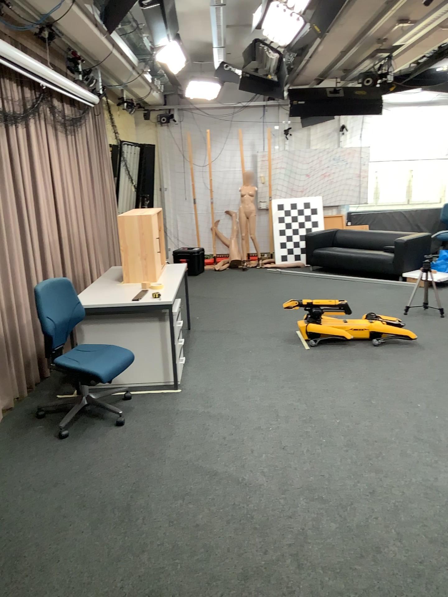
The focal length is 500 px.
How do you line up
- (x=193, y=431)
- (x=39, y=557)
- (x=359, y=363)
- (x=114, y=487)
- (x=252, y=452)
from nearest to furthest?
(x=39, y=557) → (x=114, y=487) → (x=252, y=452) → (x=193, y=431) → (x=359, y=363)

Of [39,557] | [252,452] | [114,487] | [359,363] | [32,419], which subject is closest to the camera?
[39,557]

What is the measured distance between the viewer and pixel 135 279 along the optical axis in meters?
4.33

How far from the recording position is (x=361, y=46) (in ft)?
15.6

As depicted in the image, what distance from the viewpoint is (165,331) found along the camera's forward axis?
381cm

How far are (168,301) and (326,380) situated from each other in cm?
141

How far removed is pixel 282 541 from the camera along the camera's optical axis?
223 centimetres

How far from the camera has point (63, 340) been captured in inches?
138

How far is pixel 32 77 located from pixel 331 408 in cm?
324

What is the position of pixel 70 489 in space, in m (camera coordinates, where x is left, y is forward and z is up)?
(0.82, 2.66, -1.06)

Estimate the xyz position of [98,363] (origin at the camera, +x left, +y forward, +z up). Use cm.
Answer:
(84, 335, -49)

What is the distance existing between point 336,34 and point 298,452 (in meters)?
3.49

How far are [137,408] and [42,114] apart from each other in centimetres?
262

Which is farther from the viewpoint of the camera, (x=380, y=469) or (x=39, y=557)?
(x=380, y=469)

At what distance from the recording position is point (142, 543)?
7.40 ft

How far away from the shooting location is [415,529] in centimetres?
228

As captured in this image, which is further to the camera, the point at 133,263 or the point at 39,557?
the point at 133,263

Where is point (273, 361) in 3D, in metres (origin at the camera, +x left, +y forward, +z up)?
(-0.44, 4.41, -0.62)

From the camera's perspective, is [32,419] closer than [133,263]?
Yes

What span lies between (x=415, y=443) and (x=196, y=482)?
4.42 feet

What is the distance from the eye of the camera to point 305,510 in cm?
243

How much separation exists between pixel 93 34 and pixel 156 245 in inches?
72.1

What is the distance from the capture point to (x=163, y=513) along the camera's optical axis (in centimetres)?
245
